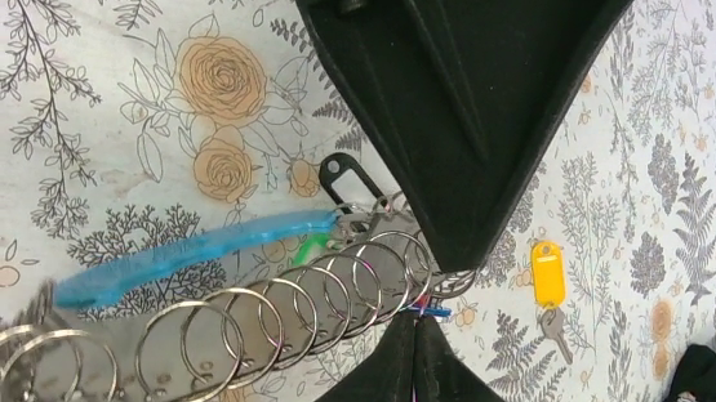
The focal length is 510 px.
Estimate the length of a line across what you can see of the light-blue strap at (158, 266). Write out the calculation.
Physical size ≈ 11.8 cm
Edge pixels: (55, 301), (325, 211)
Size in the image = √((325 − 55)² + (301 − 211)²) = 285 px
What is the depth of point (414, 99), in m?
0.117
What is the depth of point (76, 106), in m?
0.192
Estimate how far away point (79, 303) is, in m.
0.189
